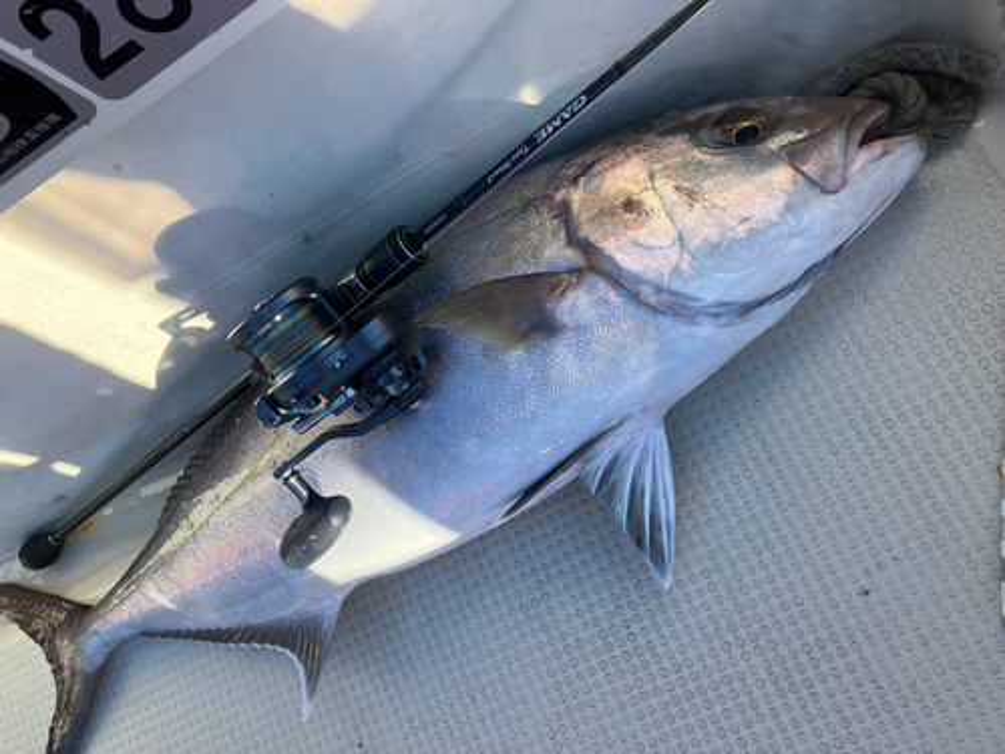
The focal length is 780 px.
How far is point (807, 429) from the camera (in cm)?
44.5
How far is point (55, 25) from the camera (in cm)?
31.4
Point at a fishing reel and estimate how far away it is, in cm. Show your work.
Pixel: (332, 372)
Edges: (288, 566), (396, 228)
Apparent size = sqrt((396 - 288)**2 + (566 - 228)**2) = 355 px
Real size ~ 16.7 cm
Depth = focal length * real size / apparent size = 780 * 16.7 / 355 = 36.7 cm
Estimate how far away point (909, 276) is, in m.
0.438
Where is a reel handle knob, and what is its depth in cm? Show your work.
Pixel: (312, 525)
Edges: (298, 570), (320, 495)
Apparent size = sqrt((320 - 298)**2 + (570 - 495)**2) = 78 px
Real size ~ 3.7 cm
Depth = focal length * real size / apparent size = 780 * 3.7 / 78 = 37.0 cm
